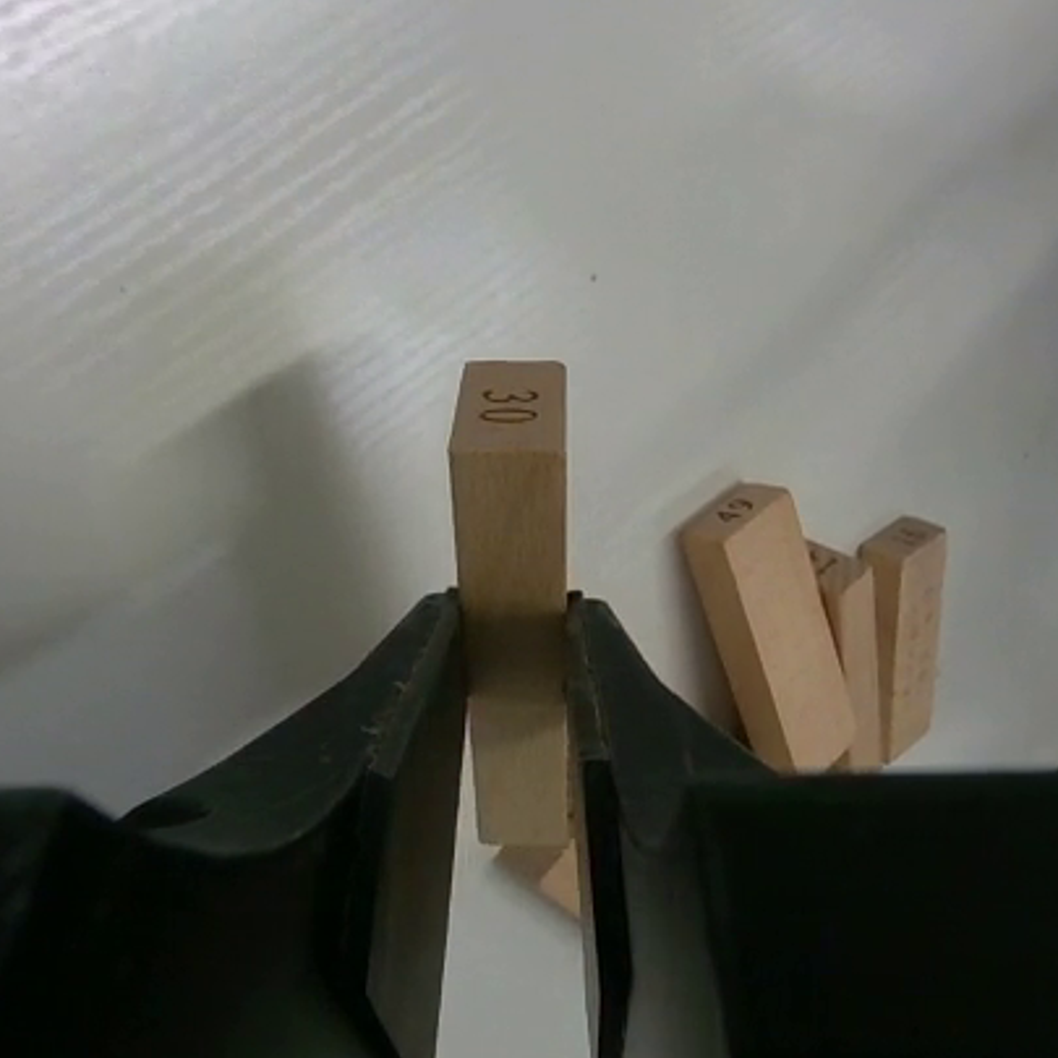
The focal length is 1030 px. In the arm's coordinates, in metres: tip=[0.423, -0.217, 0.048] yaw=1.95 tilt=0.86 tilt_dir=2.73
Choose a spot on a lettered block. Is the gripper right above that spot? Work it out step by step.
Lettered block: pixel (743, 544)
Where the gripper would land: (512, 622)
Offset right in the picture ~ 0.089 m
Offset up in the picture ~ -0.018 m (measured in the arm's xy plane; from this camera angle, the point appears above the landing spot)
Picture right, in the arm's axes = (cos(yaw), sin(yaw)) = (cos(1.95), sin(1.95)) = (-0.370, 0.929)
Picture up, in the arm's axes = (-sin(yaw), cos(yaw)) = (-0.929, -0.370)
Move = offset right * picture right + offset up * picture up = 0.089 * (-0.370, 0.929) + (-0.018) * (-0.929, -0.370) = (-0.016, 0.089) m
Target = tip + move = (0.423, -0.217) + (-0.016, 0.089) = (0.407, -0.128) m
Length of the move = sqrt((-0.016)**2 + 0.089**2) = 0.090 m
Lined up (within 0.02 m)? 0.090 >= 0.02, so no
